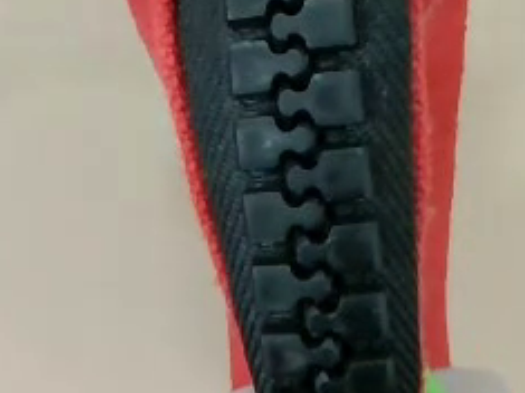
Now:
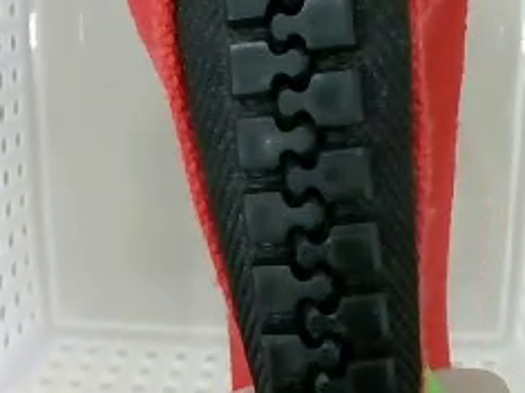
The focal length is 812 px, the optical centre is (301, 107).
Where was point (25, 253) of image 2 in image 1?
out of view
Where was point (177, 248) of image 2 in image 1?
out of view
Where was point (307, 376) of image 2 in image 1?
on the gripper
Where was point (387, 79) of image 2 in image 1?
on the gripper
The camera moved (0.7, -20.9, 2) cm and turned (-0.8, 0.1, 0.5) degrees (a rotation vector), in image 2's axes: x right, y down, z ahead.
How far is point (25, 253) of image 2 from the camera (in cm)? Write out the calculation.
In image 1: out of view, so can't triangulate
Estimated depth: about 29.7 cm
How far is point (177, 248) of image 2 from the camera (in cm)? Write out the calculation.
In image 1: out of view, so can't triangulate
Estimated depth: about 30.9 cm
